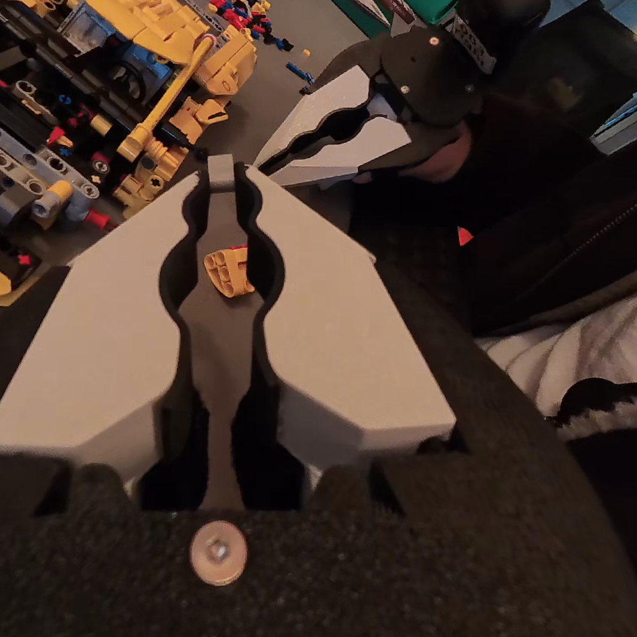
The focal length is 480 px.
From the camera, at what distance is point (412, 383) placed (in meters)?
0.080

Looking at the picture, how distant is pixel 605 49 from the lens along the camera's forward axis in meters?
1.222

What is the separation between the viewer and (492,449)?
0.074 m

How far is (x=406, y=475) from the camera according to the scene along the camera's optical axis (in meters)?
0.069

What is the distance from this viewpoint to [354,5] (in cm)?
79.0

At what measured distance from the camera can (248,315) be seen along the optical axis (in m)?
0.245

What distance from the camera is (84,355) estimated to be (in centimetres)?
7.3

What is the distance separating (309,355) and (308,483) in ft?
0.445

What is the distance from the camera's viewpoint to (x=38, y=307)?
0.079m

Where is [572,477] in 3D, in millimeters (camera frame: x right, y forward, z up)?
(30, 73, -18)

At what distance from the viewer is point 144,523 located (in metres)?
0.055

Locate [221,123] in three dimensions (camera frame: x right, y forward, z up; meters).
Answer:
(-0.067, 0.305, 0.134)

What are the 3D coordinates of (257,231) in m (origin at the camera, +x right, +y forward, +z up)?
(-0.014, 0.102, 0.019)
